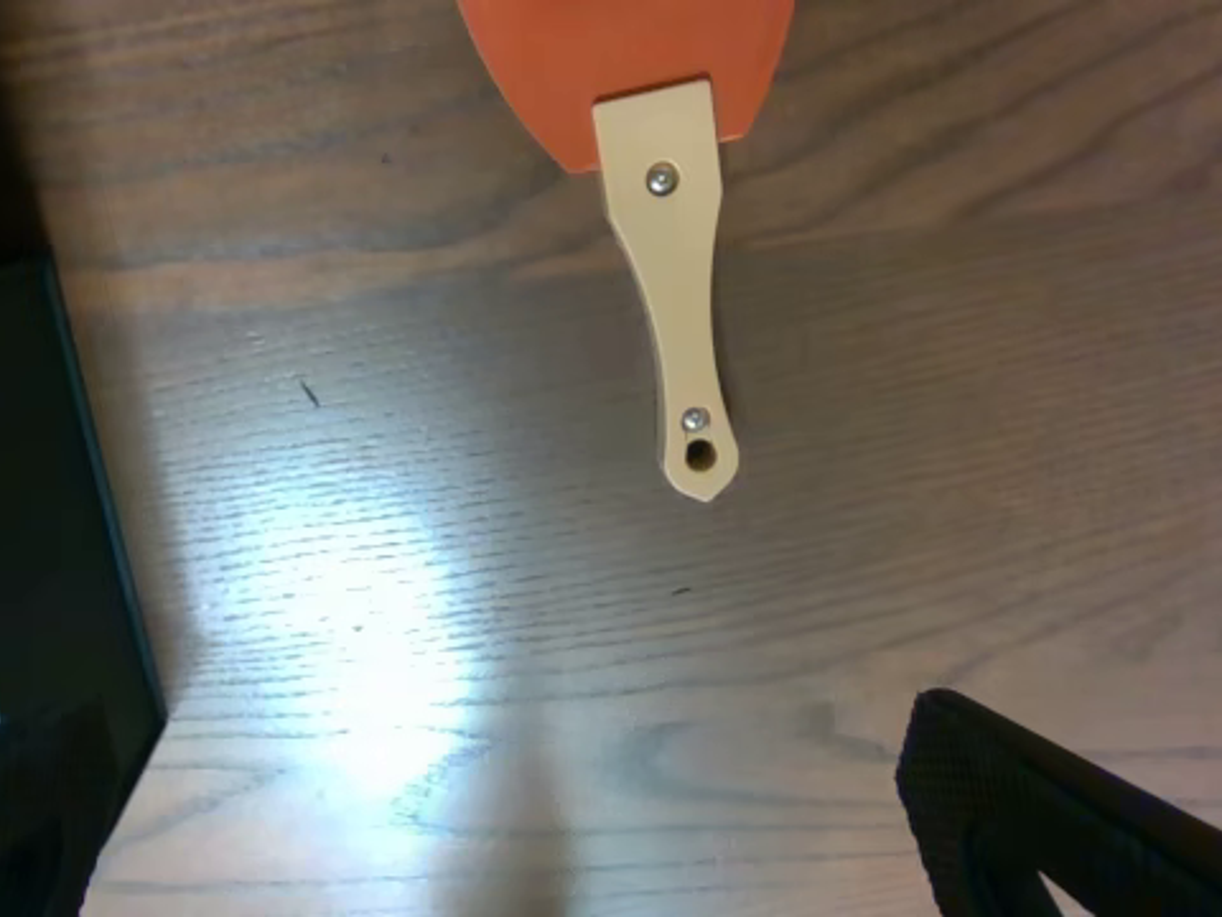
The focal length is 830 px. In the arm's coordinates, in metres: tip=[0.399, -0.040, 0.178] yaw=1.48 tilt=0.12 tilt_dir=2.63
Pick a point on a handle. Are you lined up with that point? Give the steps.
Handle: pixel (653, 126)
Where the gripper would land: (478, 378)
Offset right in the image ≈ 0.049 m
Offset up in the image ≈ 0.078 m
Image right, in the arm's axes = (cos(yaw), sin(yaw)) = (cos(1.48), sin(1.48)) = (0.091, 0.996)
Image up, in the arm's axes = (-sin(yaw), cos(yaw)) = (-0.996, 0.091)
Move = offset right · image right + offset up · image up = 0.049 · (0.091, 0.996) + 0.078 · (-0.996, 0.091) = (-0.073, 0.056) m
New position = tip + move = (0.399, -0.040) + (-0.073, 0.056) = (0.326, 0.016) m
Distance to move = √((-0.073)² + 0.056²) = 0.092 m
Lined up (within 0.02 m)? 0.092 ≥ 0.02, so no
